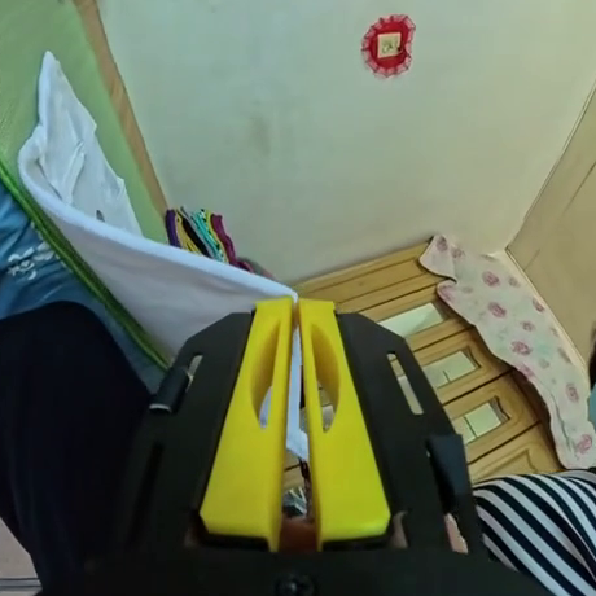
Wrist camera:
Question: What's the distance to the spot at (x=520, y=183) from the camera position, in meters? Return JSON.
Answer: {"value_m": 2.804}

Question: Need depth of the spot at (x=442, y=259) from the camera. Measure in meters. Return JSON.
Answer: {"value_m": 2.962}

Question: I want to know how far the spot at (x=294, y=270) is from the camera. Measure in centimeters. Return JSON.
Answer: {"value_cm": 297.6}

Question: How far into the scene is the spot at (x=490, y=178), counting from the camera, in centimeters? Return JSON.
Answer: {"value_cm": 266.3}

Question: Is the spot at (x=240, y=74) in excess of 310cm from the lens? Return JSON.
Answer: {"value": false}

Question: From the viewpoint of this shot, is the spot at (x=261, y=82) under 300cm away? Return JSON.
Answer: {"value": true}

